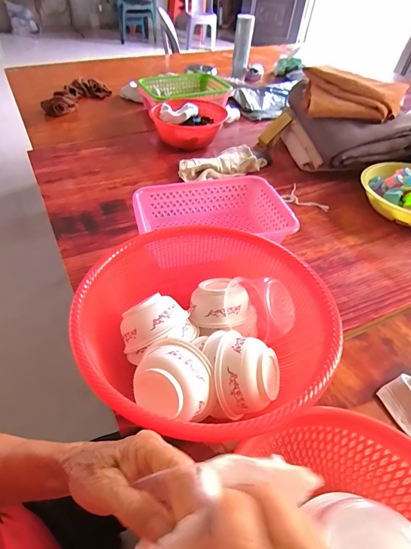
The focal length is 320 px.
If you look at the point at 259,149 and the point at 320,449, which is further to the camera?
the point at 259,149

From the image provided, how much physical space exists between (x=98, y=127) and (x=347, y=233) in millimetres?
896

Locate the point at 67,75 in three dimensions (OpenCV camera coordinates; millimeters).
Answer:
(-664, -934, 1553)

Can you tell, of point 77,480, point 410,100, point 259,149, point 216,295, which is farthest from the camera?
point 410,100

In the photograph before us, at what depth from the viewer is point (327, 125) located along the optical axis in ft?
3.028

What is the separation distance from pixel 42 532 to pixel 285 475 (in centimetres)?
37.7

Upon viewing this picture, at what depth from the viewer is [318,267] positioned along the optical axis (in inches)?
27.12

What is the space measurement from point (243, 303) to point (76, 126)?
95.5 centimetres

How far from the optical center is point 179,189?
73.7cm

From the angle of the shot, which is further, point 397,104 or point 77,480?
point 397,104

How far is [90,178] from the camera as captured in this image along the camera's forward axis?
0.884m

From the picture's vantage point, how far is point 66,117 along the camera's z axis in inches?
45.09

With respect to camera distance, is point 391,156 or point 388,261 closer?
point 388,261

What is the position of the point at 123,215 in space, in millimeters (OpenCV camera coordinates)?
(-201, -141, 775)

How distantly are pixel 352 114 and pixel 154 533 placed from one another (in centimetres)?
100.7

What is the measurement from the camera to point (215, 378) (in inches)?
15.12

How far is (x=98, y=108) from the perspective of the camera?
1.264m

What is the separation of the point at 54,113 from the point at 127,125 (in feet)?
0.836

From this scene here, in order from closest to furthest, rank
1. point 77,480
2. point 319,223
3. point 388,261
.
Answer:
point 77,480
point 388,261
point 319,223

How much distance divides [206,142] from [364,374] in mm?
789

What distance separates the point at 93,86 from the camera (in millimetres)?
1333

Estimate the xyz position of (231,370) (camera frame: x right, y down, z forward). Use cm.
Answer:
(3.0, 11.6, 38.4)

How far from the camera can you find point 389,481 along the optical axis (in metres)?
0.372
